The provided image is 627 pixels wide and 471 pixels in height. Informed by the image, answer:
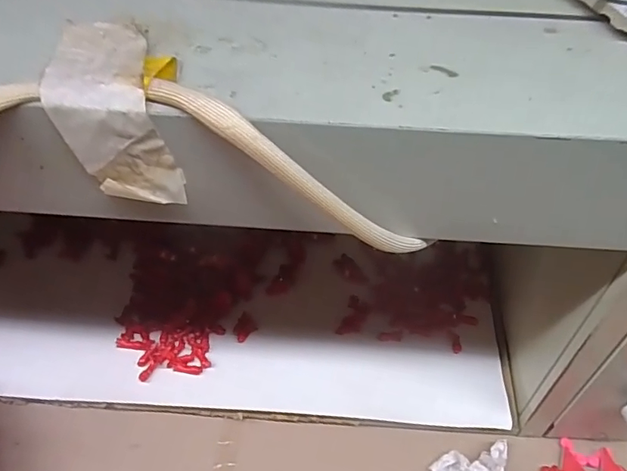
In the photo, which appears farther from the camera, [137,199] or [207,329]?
[207,329]

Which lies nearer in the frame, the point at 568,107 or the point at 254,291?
the point at 568,107

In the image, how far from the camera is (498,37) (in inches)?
9.66

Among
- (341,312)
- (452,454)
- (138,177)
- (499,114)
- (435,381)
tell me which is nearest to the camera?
(499,114)

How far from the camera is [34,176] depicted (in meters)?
0.235

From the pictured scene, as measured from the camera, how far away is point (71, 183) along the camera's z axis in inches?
9.28

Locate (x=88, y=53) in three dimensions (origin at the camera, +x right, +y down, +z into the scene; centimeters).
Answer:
(-9.9, -7.9, 23.4)

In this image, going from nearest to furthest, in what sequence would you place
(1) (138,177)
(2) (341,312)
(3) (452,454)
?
(1) (138,177)
(3) (452,454)
(2) (341,312)

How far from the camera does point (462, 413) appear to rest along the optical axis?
0.377m

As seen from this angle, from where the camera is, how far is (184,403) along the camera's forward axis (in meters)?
0.397

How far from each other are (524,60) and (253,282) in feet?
1.026

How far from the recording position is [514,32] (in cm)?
25.0

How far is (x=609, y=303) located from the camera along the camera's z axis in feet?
0.861

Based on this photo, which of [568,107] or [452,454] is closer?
[568,107]

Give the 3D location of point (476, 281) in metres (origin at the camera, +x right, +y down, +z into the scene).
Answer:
(0.160, 0.046, 0.472)

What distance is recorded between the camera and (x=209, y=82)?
8.56 inches

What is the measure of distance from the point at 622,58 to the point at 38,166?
10.68 inches

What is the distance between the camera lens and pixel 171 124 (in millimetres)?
206

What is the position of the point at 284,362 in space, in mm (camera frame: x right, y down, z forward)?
(-24, 110, 417)

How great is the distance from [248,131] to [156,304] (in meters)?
0.306

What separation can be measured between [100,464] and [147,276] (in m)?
0.173

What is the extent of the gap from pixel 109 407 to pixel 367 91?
1.091ft

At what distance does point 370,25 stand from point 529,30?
79 millimetres
